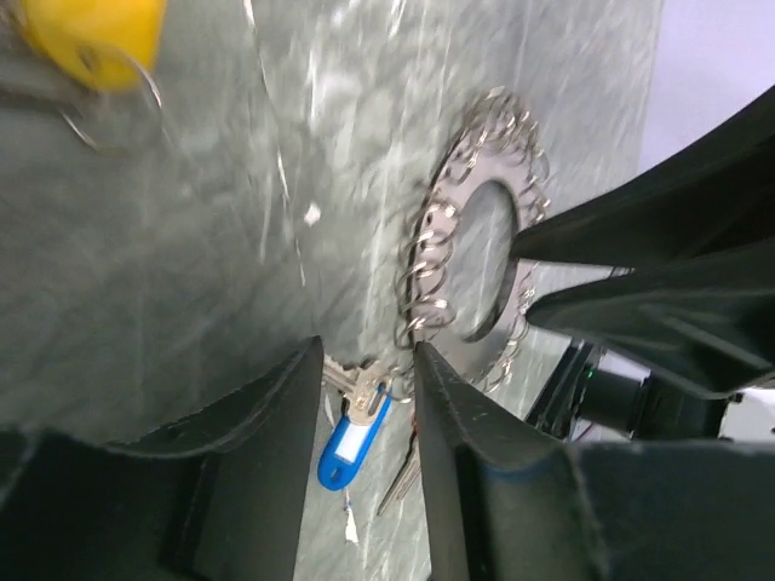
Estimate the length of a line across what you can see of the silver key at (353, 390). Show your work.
True size ≈ 2.1 cm
Edge pixels: (350, 420), (357, 366)
Apparent size = √((357 - 350)² + (420 - 366)²) = 54 px
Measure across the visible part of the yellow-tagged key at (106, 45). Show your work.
True size ≈ 2.1 cm
Edge pixels: (32, 45), (158, 45)
Apparent size = 158 - 32 = 126 px
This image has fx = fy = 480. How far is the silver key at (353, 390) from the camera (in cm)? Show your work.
Distance from the camera = focal length × true size / apparent size = 480 × 2.1 / 54 = 18.7 cm
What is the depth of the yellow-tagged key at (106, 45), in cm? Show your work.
Distance from the camera = focal length × true size / apparent size = 480 × 2.1 / 126 = 8.0 cm
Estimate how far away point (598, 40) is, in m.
0.35
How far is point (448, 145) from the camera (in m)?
0.20
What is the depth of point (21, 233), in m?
0.08
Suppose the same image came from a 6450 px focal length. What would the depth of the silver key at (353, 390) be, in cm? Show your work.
Distance from the camera = focal length × true size / apparent size = 6450 × 2.1 / 54 = 250.8 cm
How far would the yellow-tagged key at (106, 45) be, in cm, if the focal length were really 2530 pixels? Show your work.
Distance from the camera = focal length × true size / apparent size = 2530 × 2.1 / 126 = 42.2 cm
